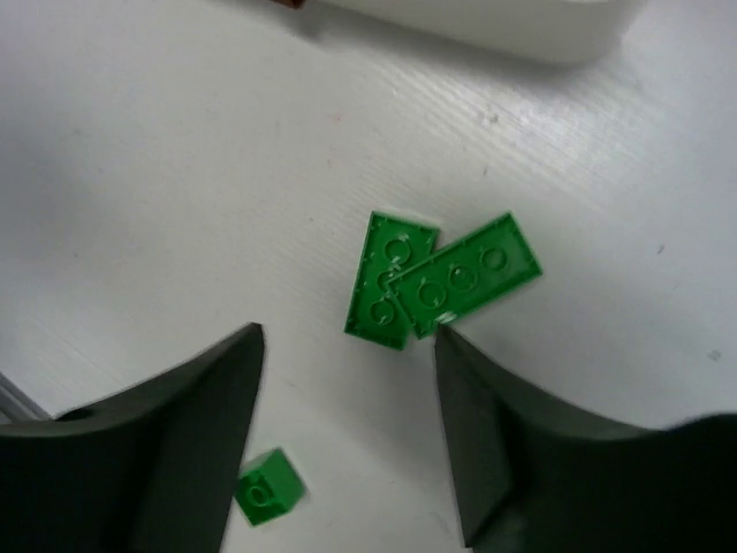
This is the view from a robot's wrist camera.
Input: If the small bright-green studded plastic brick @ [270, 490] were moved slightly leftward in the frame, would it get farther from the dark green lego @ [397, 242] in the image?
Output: yes
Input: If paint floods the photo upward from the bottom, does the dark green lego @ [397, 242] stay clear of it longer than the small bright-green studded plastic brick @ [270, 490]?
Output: yes
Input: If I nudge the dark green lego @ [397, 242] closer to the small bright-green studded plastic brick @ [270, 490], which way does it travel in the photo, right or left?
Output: left
